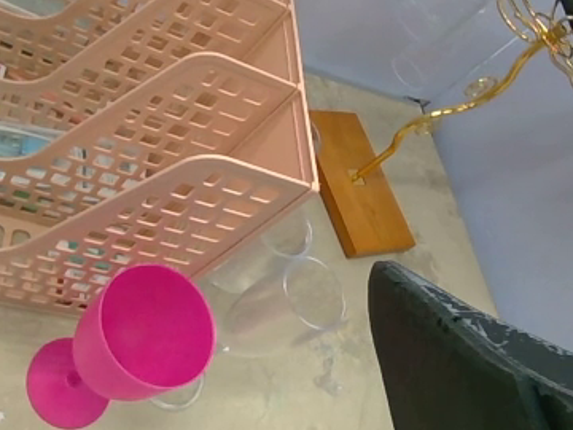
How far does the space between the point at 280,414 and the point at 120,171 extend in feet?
0.991

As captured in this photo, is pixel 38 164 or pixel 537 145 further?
pixel 537 145

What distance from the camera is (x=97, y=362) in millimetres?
388

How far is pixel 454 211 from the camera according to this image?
0.999 meters

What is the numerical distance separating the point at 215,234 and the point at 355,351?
363 millimetres

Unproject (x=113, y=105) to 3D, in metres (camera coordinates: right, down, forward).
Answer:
(-0.120, -0.075, 0.415)

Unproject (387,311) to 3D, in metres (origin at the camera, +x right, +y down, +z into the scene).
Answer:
(0.021, 0.020, 0.137)

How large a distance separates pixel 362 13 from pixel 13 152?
22.43 inches

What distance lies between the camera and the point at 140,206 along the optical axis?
383 millimetres

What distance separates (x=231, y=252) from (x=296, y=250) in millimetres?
73

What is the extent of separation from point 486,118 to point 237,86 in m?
0.715

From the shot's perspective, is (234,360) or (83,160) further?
(234,360)

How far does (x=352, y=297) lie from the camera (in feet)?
2.527

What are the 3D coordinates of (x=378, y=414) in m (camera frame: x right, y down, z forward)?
(0.098, 0.218, 0.710)

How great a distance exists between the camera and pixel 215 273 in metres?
0.507

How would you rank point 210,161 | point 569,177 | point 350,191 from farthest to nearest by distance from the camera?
point 569,177, point 350,191, point 210,161

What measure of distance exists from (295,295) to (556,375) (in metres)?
0.380

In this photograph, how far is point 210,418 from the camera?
1.905ft

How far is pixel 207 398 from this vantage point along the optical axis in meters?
0.587

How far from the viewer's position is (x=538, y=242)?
3.080 ft

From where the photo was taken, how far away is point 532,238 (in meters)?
0.948

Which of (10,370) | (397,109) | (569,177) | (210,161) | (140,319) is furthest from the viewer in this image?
(397,109)

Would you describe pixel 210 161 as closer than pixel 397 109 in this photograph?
Yes
